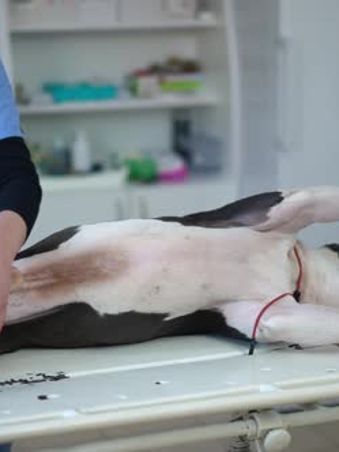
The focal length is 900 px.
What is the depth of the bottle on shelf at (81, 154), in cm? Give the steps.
Endpoints: (80, 130), (82, 173)
True size ≈ 16.5 cm
Size in pixels = sqrt((82 - 80)^2 + (173 - 130)^2) = 43 px
Depth = focal length * true size / size in pixels = 900 * 16.5 / 43 = 345.3 cm
